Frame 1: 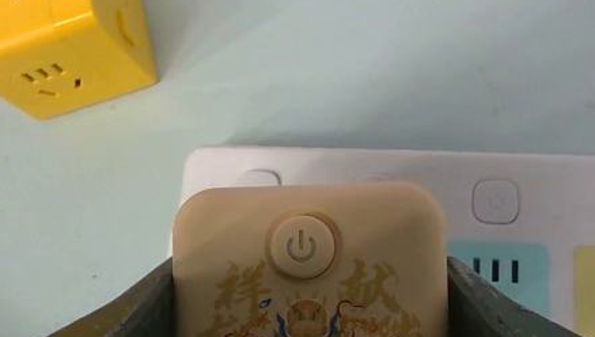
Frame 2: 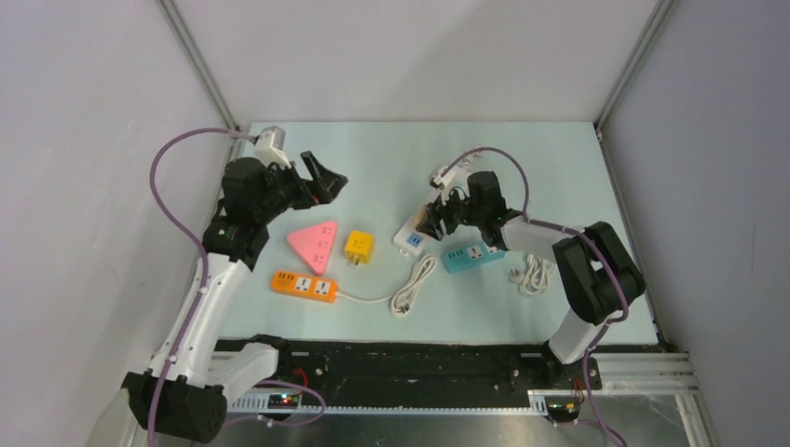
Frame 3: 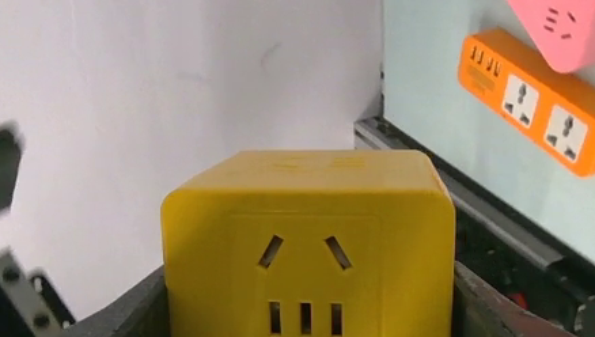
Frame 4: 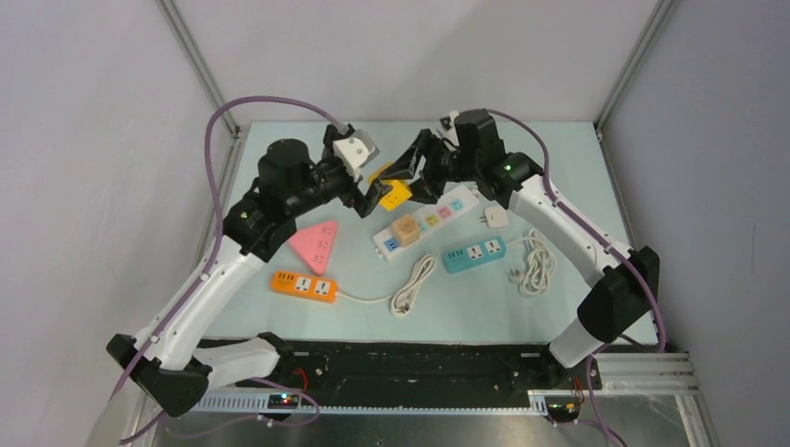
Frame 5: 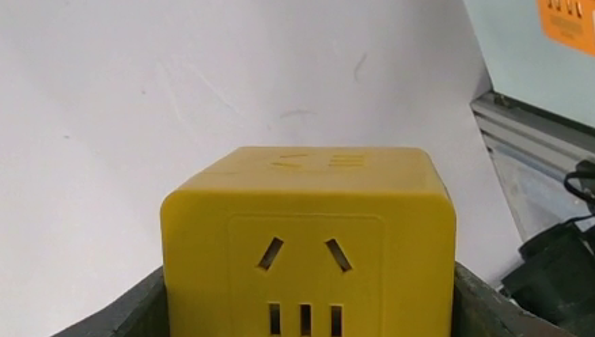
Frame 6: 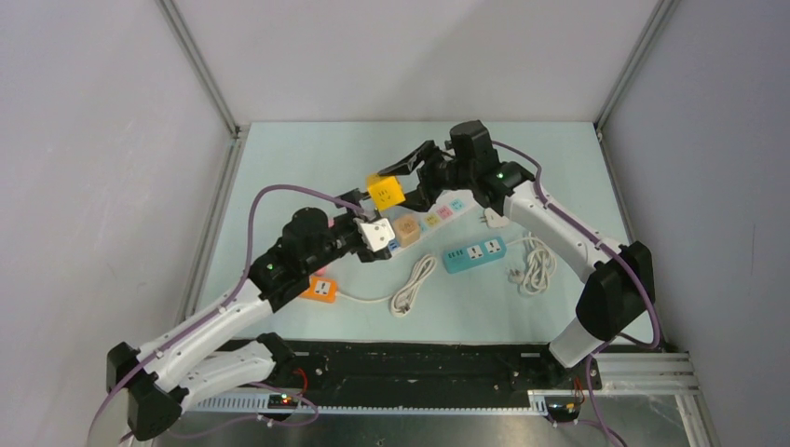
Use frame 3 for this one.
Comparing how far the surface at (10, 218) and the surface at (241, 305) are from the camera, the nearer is the surface at (241, 305).
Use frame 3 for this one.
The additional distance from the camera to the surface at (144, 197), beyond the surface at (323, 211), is 25.0 inches.
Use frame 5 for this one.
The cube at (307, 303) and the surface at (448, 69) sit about 27.1 inches from each other.
